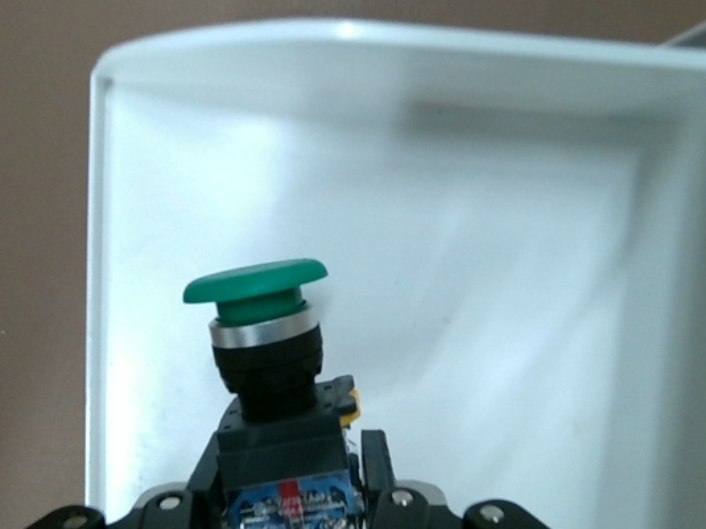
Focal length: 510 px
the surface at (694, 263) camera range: 23.3 cm
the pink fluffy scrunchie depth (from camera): not in frame
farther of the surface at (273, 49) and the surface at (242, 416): the surface at (273, 49)
